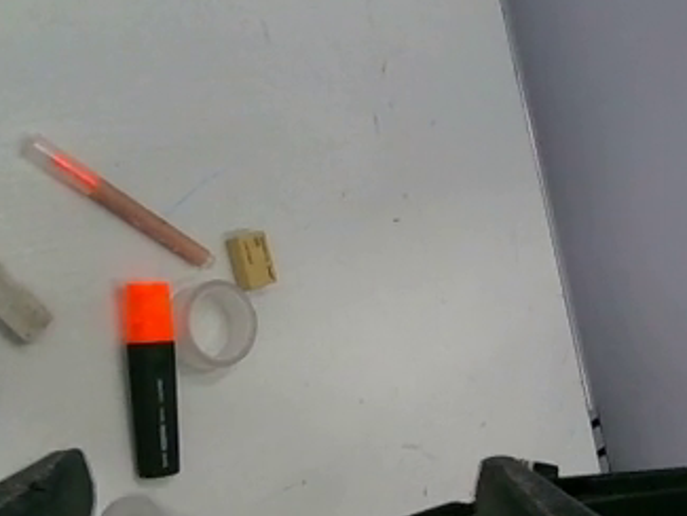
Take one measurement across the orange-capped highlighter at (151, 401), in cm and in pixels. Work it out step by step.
Real span ≈ 10.4 cm
Edge pixels: (147, 281), (154, 476)
Apparent span = √((154 - 147)² + (476 - 281)²) = 195 px
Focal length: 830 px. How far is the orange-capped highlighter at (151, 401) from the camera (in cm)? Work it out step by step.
Distance from the camera = focal length · real span / apparent span = 830 · 10.4 / 195 = 44.3 cm
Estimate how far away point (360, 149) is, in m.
0.573
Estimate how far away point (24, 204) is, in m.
0.416
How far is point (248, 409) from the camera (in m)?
0.502
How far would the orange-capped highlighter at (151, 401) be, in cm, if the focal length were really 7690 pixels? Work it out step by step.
Distance from the camera = focal length · real span / apparent span = 7690 · 10.4 / 195 = 410.1 cm
